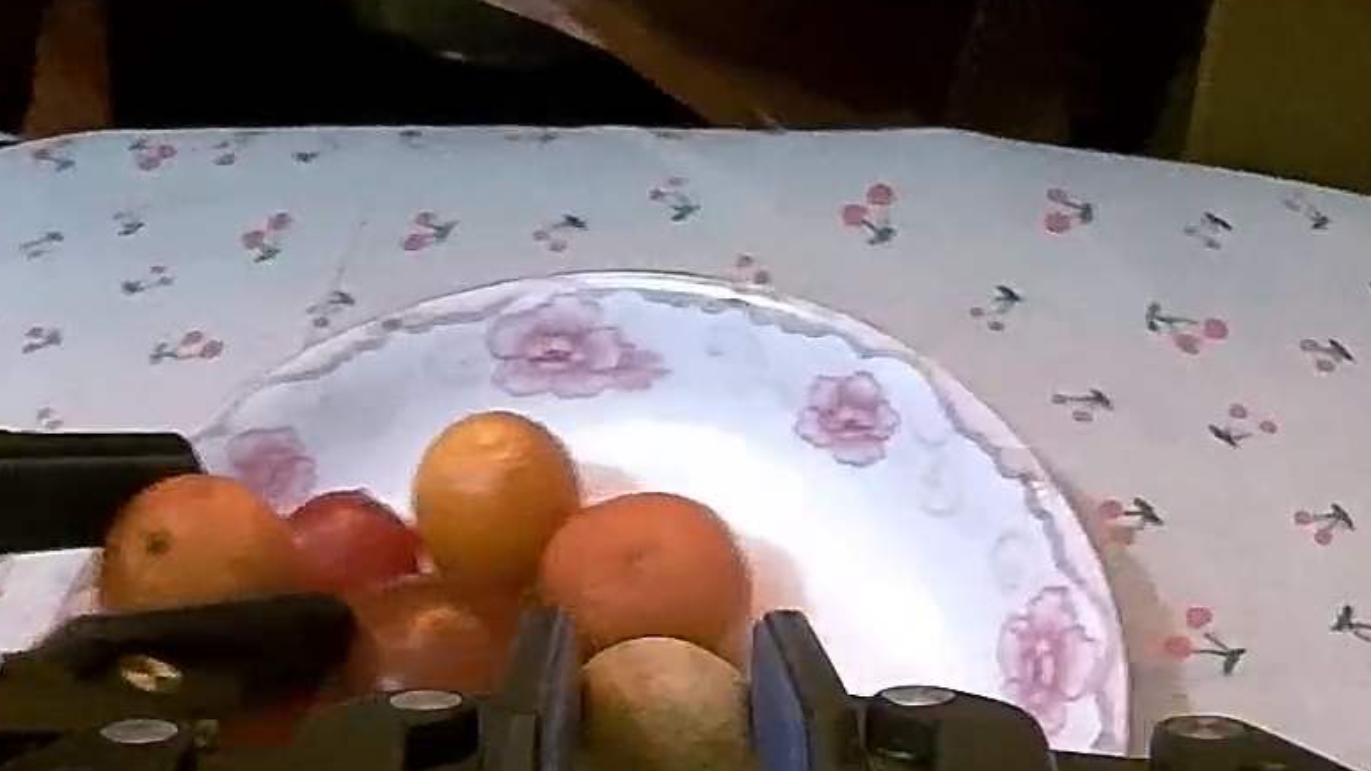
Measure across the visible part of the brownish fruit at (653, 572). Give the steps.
Actual size ≈ 3.4 cm
Edge pixels: (540, 571), (748, 574)
Size in pixels = √((748 - 540)² + (574 - 571)²) = 208 px
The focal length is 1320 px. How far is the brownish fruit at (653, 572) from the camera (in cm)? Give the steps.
Distance = focal length · actual size / size in pixels = 1320 · 3.4 / 208 = 21.6 cm
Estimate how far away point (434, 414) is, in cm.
25.7
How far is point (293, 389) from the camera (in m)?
0.249
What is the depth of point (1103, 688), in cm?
18.0
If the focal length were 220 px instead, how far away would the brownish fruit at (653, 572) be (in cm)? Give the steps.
Distance = focal length · actual size / size in pixels = 220 · 3.4 / 208 = 3.6 cm
